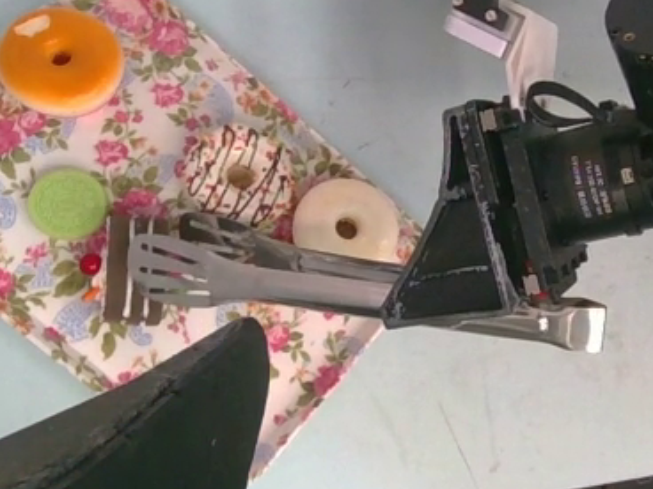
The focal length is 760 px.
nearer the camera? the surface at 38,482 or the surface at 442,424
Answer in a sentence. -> Out of the surface at 38,482 and the surface at 442,424, closest to the camera is the surface at 38,482.
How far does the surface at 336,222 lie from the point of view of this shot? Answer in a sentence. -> The surface at 336,222 lies at roughly 50.6 centimetres from the camera.
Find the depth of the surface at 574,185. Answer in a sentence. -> Measured from the camera, the surface at 574,185 is 33.8 centimetres away.
